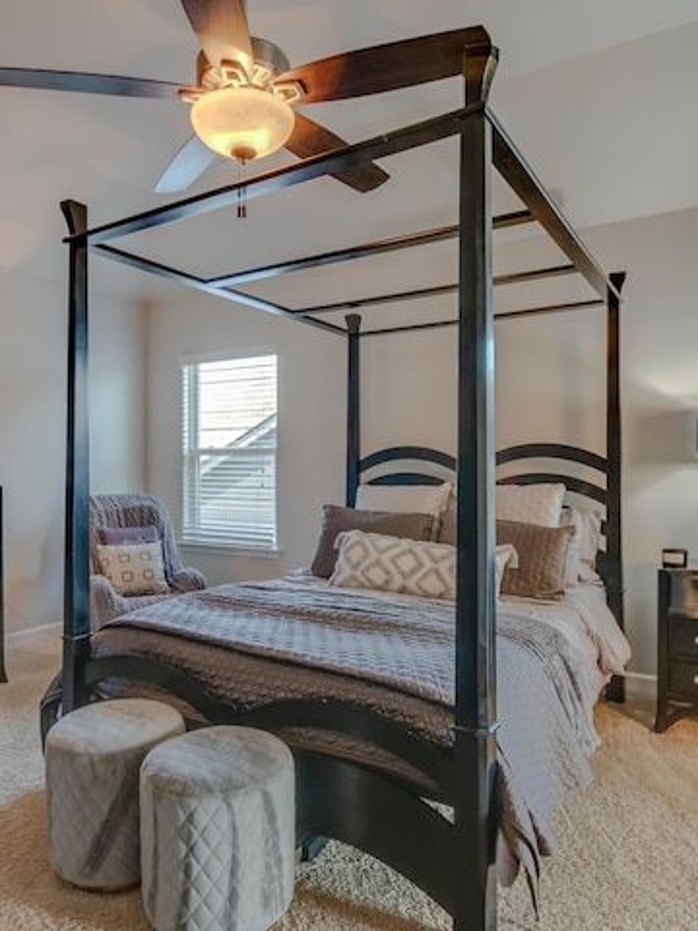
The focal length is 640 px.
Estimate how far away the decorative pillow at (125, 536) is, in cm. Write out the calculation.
Endpoints: (96, 537), (162, 533)
True span ≈ 42.9 cm
Apparent span = √((162 − 96)² + (537 − 533)²) = 66 px
Distance from the camera = focal length × true span ÷ apparent span = 640 × 42.9 ÷ 66 = 416.0 cm
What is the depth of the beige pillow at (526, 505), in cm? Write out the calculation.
Endpoints: (495, 504), (563, 504)
True span ≈ 33.8 cm
Apparent span = 563 − 495 = 68 px
Distance from the camera = focal length × true span ÷ apparent span = 640 × 33.8 ÷ 68 = 318.1 cm
